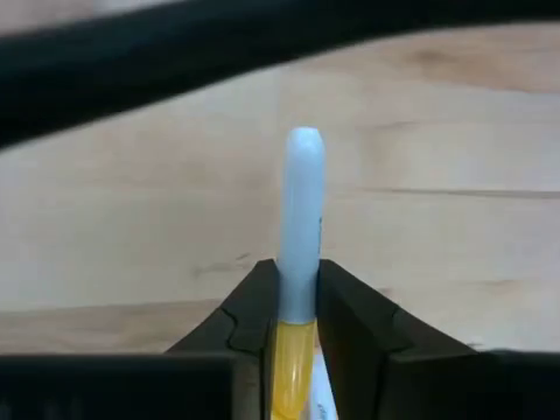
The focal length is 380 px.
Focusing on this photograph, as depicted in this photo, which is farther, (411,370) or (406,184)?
(406,184)

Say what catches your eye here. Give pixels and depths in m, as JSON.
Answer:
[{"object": "white barrel", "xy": [303, 210], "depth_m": 0.095}]

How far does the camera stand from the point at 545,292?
0.196m

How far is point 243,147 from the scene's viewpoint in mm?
137

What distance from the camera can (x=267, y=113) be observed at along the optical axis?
0.138 metres

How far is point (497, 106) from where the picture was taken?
6.56 inches

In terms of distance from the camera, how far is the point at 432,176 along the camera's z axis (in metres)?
0.163

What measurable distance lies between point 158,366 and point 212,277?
0.359 feet

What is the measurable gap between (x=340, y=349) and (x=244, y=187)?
0.074 meters

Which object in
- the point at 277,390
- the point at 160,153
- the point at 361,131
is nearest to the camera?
the point at 277,390

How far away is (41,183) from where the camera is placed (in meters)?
0.119

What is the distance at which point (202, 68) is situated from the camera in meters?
0.128

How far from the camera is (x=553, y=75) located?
0.173m

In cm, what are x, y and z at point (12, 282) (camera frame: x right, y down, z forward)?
(-9.0, 2.5, 12.2)

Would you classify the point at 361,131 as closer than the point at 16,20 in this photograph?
No

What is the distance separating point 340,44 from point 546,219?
0.134m

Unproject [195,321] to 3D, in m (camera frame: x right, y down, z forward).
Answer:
(-0.033, 0.043, 0.144)

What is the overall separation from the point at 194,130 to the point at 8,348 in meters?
0.099
